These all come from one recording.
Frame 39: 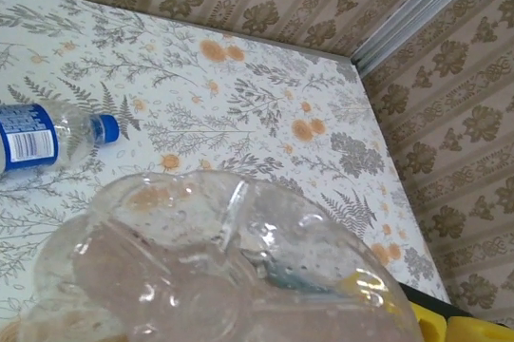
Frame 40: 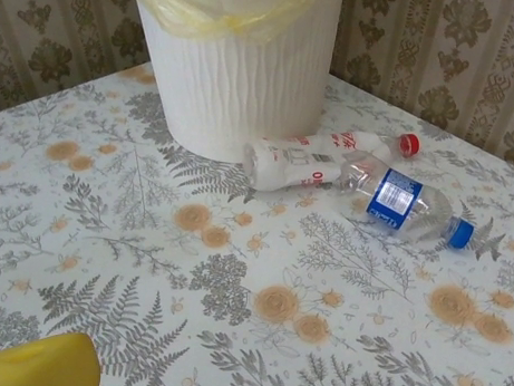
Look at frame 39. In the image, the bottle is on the left.
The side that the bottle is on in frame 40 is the right.
